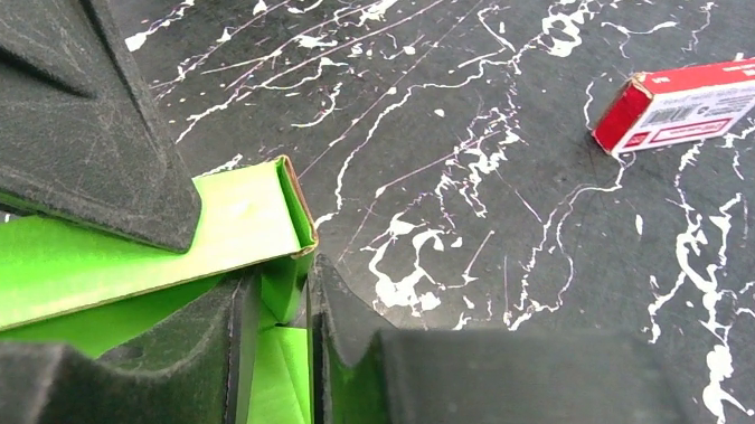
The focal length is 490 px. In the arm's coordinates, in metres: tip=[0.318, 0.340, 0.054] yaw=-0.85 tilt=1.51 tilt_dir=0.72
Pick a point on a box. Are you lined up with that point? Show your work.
Box: pixel (679, 105)
Spot straight below the gripper: (280, 263)
Offset right in the image ≈ 0.176 m
Offset up in the image ≈ 0.086 m
Image right, in the arm's axes = (cos(yaw), sin(yaw)) = (cos(-0.85), sin(-0.85)) = (0.660, -0.751)
Image up, in the arm's axes = (-sin(yaw), cos(yaw)) = (0.751, 0.660)
Move = offset right × image right + offset up × image up = 0.176 × (0.660, -0.751) + 0.086 × (0.751, 0.660) = (0.181, -0.075) m
Goal = tip + move = (0.318, 0.340) + (0.181, -0.075) = (0.499, 0.265) m
Distance to move = √(0.181² + (-0.075)²) = 0.196 m
Lined up (within 0.02 m)? 0.196 ≥ 0.02, so no
